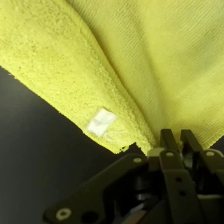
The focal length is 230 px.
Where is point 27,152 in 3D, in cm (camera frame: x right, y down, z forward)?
(-10.1, 4.8, 28.5)

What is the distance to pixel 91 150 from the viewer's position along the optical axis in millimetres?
269

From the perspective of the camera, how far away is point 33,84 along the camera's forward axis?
0.679 feet

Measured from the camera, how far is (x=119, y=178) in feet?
0.342

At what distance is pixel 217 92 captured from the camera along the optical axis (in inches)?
6.76

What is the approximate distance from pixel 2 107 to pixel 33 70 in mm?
73

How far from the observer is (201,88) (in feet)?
0.566

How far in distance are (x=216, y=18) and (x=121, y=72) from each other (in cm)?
7.9

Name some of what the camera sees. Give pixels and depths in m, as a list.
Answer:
- label (101,121): 0.230 m
- cloth (199,56): 0.167 m

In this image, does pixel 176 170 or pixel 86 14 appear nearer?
pixel 176 170

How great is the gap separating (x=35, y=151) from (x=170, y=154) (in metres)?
0.201

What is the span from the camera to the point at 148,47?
0.563 ft

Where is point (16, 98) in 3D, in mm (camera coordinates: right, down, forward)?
(-93, -13, 236)

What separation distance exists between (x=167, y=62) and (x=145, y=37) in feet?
0.083

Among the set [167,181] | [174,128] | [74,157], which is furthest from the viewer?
[74,157]

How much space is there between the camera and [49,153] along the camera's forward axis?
0.283m

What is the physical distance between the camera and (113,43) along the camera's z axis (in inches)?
6.79

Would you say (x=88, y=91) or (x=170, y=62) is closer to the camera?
(x=170, y=62)
